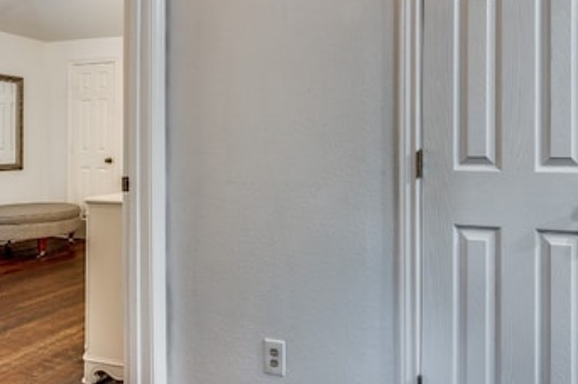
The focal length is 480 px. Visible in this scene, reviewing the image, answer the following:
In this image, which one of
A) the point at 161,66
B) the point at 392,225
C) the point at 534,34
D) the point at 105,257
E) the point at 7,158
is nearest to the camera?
the point at 534,34

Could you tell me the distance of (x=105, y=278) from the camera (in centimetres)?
231

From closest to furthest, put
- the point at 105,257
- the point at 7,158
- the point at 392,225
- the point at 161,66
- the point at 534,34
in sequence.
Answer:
the point at 534,34
the point at 392,225
the point at 161,66
the point at 105,257
the point at 7,158

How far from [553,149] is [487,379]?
752mm

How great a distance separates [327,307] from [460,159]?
0.69 m

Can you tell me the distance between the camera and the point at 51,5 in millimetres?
4785

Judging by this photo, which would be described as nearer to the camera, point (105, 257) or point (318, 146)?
point (318, 146)

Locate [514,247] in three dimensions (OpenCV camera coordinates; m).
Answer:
(0.70, 0.17, 1.40)

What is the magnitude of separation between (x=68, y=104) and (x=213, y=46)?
441cm

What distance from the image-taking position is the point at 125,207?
6.34 ft

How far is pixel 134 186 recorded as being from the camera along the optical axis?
6.26 feet

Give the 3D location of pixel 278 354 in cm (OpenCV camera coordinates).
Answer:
(-2, 58, 182)

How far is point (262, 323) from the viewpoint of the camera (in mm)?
1836

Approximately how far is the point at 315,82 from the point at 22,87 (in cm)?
486

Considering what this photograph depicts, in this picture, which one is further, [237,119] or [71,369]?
[71,369]

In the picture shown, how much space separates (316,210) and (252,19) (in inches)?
29.0

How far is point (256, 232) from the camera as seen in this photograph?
1.81m

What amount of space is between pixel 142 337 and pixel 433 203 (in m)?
1.21

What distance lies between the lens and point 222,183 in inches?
73.3

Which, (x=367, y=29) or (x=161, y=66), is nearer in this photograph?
(x=367, y=29)

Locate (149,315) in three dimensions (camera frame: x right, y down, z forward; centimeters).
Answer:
(-50, 45, 195)

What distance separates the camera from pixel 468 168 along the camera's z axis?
1440 mm

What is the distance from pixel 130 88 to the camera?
6.16 ft
